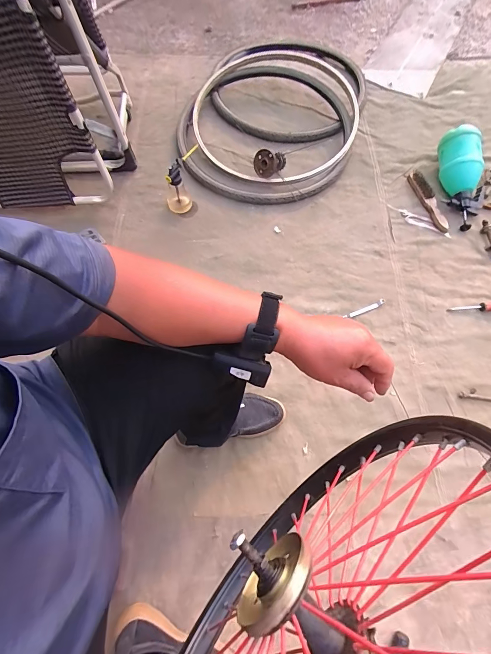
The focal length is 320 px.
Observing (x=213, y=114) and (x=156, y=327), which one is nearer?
(x=156, y=327)

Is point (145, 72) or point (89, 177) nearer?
point (89, 177)

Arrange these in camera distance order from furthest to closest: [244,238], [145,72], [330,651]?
[145,72] → [244,238] → [330,651]

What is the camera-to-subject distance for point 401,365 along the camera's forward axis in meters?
0.883

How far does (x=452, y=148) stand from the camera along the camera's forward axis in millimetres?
1006

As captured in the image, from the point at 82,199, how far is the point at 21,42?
0.402 m

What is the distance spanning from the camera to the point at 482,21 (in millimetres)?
1341

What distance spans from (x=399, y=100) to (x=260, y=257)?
2.763 feet

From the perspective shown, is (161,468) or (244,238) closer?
(161,468)

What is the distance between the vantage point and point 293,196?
3.506 feet

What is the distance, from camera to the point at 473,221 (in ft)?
3.321

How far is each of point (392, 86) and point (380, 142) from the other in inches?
10.23

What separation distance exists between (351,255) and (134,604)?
1.016 metres

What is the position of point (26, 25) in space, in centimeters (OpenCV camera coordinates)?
(-46.4, -64.0, 68.2)

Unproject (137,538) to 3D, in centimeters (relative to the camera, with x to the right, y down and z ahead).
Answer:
(-23.5, 46.1, 70.1)

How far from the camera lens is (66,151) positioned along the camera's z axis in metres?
0.933

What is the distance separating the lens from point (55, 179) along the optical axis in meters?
1.009

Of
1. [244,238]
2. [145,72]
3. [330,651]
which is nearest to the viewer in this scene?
[330,651]

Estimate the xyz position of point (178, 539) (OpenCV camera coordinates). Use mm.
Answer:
(-148, 468, 707)

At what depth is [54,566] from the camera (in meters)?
0.242

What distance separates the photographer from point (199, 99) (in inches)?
47.75

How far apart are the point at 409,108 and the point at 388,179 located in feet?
1.139

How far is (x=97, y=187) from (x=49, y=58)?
0.416 meters
